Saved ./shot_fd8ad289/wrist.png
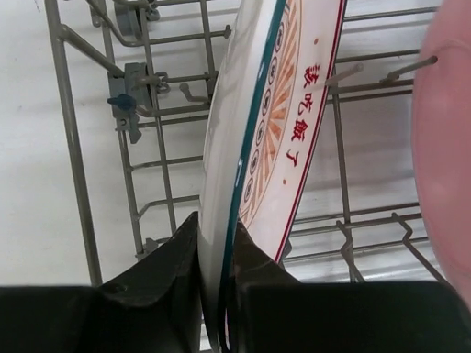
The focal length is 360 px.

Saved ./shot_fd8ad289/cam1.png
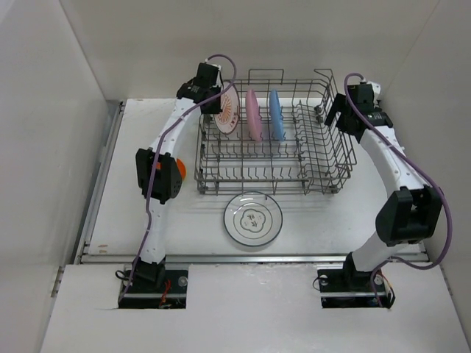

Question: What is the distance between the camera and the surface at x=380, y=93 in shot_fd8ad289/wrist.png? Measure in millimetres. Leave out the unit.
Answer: 297

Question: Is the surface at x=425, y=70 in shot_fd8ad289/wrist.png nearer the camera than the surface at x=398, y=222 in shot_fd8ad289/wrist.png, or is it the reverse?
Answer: surface at x=425, y=70 in shot_fd8ad289/wrist.png

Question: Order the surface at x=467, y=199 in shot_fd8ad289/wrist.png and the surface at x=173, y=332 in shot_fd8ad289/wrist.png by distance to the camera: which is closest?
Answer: surface at x=173, y=332 in shot_fd8ad289/wrist.png

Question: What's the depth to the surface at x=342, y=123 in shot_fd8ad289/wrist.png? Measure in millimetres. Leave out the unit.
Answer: 300

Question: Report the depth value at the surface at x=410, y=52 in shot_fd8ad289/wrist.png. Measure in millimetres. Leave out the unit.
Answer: 292

